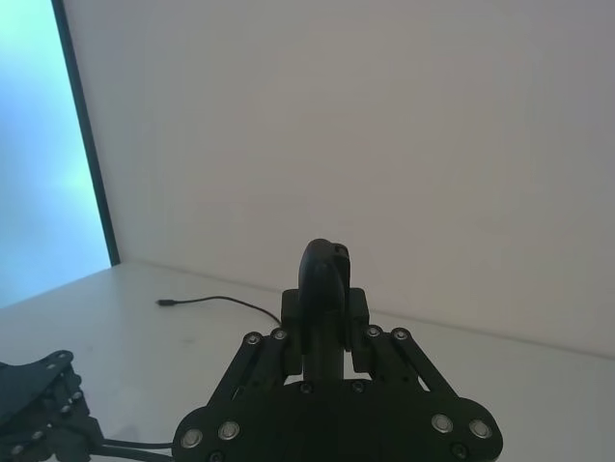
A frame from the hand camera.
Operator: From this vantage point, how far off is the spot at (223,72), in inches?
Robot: Approximately 26 in.
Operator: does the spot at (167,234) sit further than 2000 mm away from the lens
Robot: No.
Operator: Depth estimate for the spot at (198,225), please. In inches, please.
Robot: Approximately 32 in.
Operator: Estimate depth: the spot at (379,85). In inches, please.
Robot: Approximately 21 in.
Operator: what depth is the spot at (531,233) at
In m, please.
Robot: Approximately 0.49 m.
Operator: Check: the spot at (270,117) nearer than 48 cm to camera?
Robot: No.
